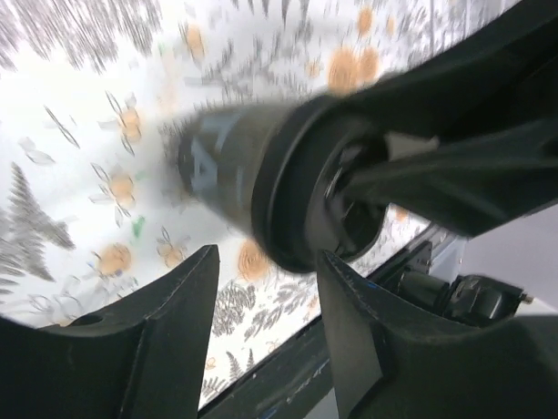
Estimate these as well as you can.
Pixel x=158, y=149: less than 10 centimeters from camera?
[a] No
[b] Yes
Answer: a
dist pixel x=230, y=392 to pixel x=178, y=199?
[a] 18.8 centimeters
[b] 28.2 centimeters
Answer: a
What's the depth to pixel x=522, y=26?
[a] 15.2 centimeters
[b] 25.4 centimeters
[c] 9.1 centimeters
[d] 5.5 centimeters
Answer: a
